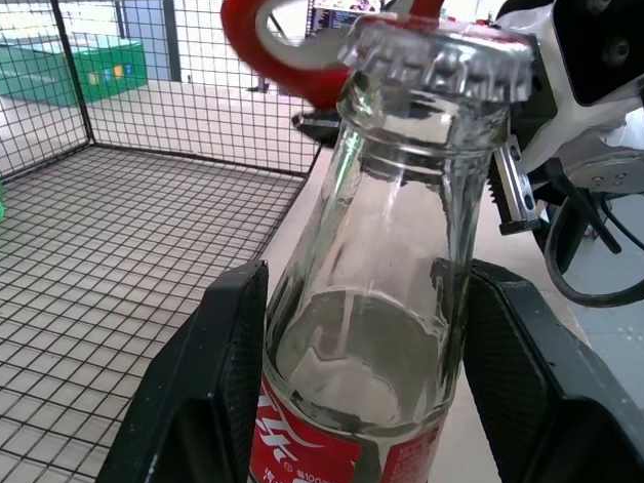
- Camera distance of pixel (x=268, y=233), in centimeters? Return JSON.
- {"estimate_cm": 33.4}
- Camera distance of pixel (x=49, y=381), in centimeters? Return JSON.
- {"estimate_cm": 20.5}
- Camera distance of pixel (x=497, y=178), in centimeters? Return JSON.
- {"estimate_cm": 15.3}
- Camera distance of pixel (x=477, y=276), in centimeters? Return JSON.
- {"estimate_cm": 8.7}
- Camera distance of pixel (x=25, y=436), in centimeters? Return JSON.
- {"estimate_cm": 18.1}
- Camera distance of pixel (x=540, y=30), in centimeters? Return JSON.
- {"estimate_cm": 15.1}
